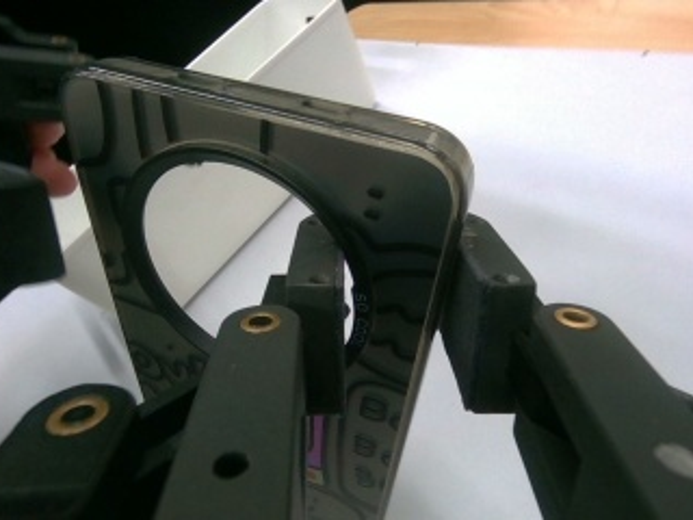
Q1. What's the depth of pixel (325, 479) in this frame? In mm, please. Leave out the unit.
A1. 134

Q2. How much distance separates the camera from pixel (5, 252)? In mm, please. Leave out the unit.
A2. 88

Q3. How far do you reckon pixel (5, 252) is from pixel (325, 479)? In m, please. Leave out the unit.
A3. 0.098

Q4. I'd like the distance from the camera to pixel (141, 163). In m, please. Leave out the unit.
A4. 0.084

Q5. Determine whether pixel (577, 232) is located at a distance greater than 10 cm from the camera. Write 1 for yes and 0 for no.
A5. 1

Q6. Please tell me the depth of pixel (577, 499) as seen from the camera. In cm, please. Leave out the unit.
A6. 5.8

